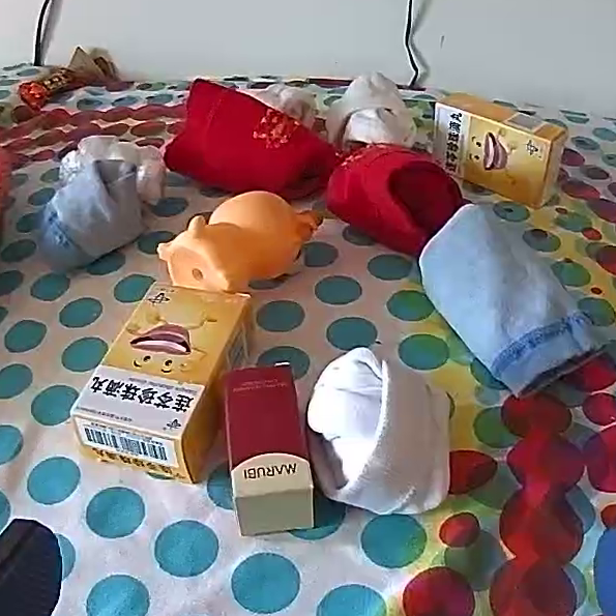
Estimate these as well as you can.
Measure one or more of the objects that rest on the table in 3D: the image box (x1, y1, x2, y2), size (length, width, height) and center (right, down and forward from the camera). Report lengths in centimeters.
- white sock: [306, 348, 451, 515]; [4.9, 4.5, 4.6]; [2.5, 5.1, 22.9] cm
- dark red small box: [224, 365, 315, 536]; [6.0, 2.8, 2.8]; [-1.6, 5.6, 23.8] cm
- yellow medicine box: [71, 284, 251, 482]; [8.4, 5.4, 3.0]; [-5.7, 3.3, 26.6] cm

